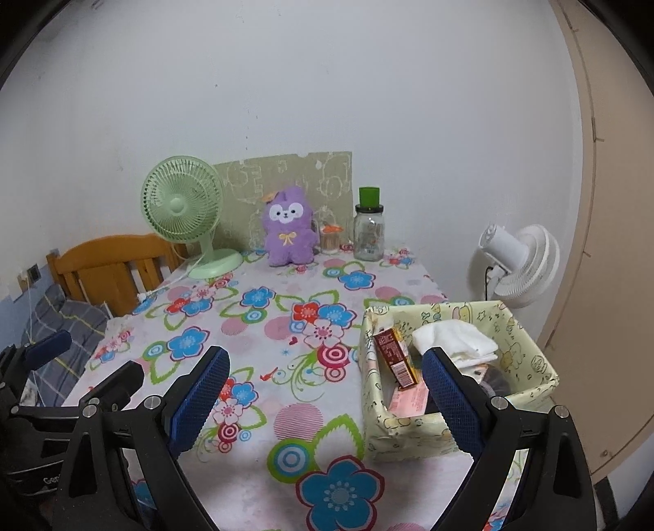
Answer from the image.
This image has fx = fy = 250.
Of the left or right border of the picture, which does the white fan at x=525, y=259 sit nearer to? Right
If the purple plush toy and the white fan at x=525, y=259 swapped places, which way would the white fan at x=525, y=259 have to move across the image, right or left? Left
